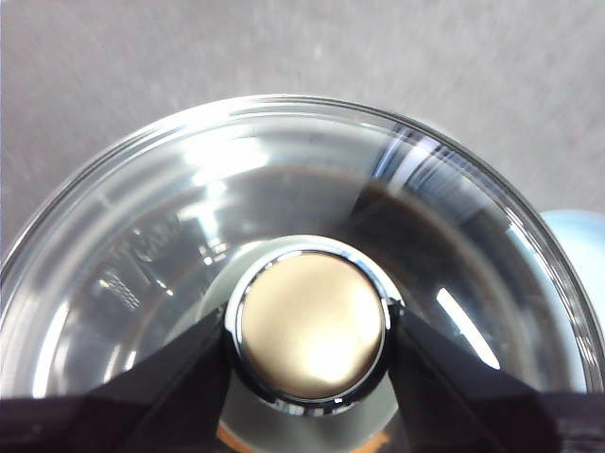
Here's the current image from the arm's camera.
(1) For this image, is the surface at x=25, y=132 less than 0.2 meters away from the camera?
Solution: No.
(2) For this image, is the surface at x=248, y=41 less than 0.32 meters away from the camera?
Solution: No.
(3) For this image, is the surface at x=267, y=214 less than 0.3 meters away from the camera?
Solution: Yes.
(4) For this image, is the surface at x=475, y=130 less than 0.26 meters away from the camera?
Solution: No.
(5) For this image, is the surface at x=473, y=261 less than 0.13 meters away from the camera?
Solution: No.
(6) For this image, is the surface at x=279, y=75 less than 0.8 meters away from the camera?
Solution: Yes.
